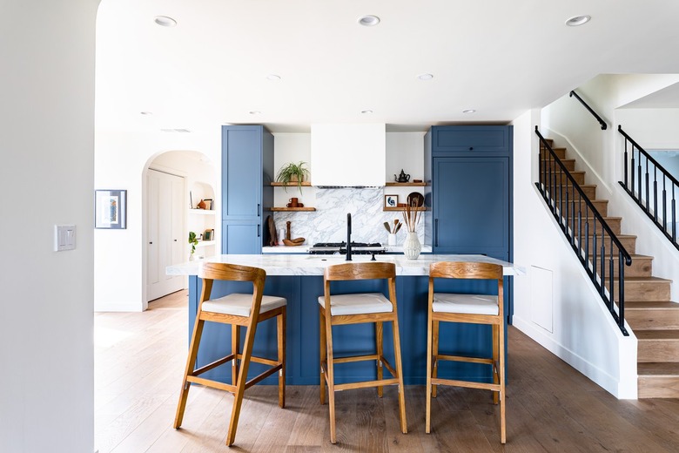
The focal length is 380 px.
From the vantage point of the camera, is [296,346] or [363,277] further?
[296,346]

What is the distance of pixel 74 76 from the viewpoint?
5.60 ft

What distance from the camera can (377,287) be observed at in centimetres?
281

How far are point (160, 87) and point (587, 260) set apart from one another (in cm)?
413

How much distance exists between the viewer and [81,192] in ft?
5.76

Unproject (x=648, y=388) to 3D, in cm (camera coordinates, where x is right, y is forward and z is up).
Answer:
(220, 272, -116)

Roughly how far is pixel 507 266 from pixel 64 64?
9.02ft

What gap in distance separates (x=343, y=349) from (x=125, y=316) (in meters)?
3.59

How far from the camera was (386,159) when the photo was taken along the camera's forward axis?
5.38m

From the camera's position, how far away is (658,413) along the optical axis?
2.50 m

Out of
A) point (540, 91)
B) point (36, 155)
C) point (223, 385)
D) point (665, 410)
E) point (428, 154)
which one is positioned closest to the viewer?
point (36, 155)

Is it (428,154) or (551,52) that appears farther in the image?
(428,154)

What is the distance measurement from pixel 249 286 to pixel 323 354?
0.75 m

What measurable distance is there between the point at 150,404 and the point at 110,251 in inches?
134

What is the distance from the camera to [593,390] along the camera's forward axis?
2.85m

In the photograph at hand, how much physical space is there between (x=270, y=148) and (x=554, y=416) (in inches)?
169

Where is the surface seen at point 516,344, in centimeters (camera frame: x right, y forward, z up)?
(182, 393, -121)

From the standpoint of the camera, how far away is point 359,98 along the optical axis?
12.7 ft

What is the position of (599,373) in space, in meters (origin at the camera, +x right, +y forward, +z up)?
(2.01, 2.95, -1.13)

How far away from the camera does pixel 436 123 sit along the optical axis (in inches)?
189

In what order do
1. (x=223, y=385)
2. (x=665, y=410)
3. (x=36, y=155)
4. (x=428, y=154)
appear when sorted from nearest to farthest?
1. (x=36, y=155)
2. (x=223, y=385)
3. (x=665, y=410)
4. (x=428, y=154)

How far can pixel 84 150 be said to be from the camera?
1.77 m

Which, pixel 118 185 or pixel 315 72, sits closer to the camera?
pixel 315 72
